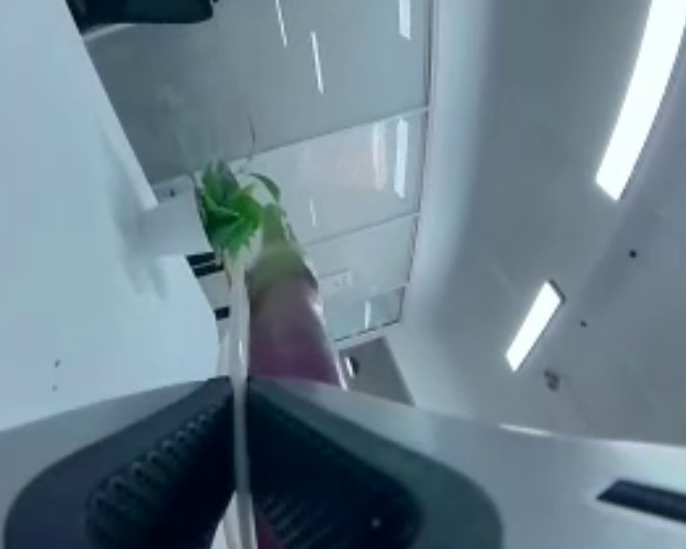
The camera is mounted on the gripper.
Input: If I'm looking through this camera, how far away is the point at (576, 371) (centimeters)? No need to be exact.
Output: About 394 cm
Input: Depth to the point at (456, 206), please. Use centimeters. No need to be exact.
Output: About 371 cm
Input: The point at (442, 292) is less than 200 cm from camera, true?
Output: Nope
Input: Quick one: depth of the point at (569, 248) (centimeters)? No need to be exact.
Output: About 345 cm
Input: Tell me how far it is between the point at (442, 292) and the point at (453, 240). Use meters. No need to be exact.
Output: About 0.95 m
